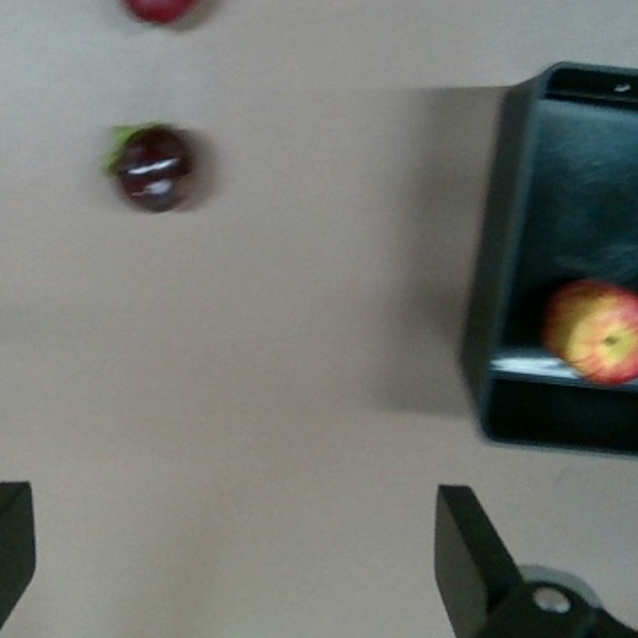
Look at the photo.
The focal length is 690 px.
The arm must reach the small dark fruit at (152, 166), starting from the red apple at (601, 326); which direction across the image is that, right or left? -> left
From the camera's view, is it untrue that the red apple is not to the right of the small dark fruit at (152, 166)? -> yes
